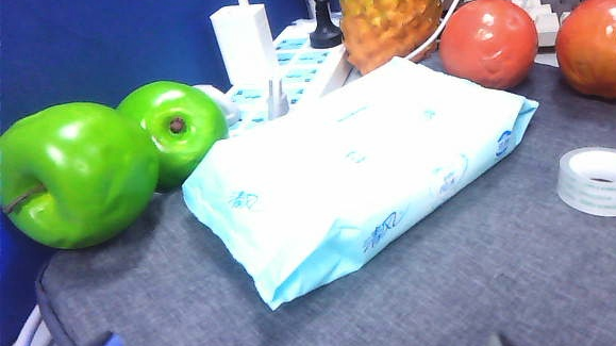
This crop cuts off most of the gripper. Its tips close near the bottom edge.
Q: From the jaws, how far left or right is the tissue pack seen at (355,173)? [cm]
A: 1.1 cm right
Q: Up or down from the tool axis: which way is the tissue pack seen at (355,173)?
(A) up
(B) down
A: B
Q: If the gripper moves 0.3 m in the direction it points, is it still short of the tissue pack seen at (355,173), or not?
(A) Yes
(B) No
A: B
